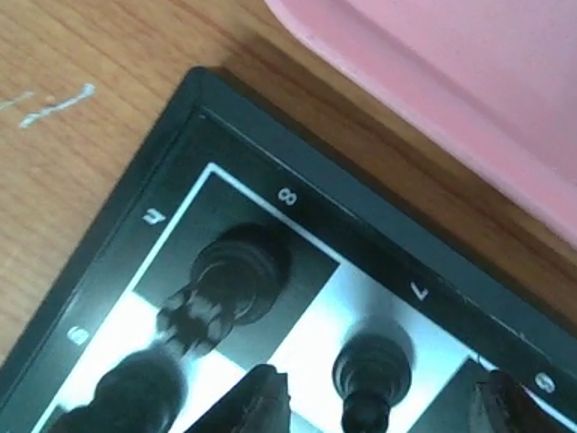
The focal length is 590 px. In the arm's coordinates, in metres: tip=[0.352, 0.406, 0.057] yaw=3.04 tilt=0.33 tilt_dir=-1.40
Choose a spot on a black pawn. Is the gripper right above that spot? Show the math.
Black pawn: pixel (372, 378)
Spot straight below the gripper: (393, 355)
Error right in the image ≈ -0.004 m
Error up in the image ≈ -0.002 m
Image right, in the arm's axes = (cos(yaw), sin(yaw)) = (cos(3.04), sin(3.04)) = (-0.995, 0.101)
Image up, in the arm's axes = (-sin(yaw), cos(yaw)) = (-0.101, -0.995)
Move = error right * image right + error up * image up = -0.004 * (-0.995, 0.101) + (-0.002) * (-0.101, -0.995) = (0.004, 0.002) m
Goal = tip + move = (0.352, 0.406) + (0.004, 0.002) = (0.356, 0.408) m
Distance to move = sqrt(0.004^2 + 0.002^2) = 0.004 m
Lined up (within 0.02 m)? 0.004 < 0.02, so yes
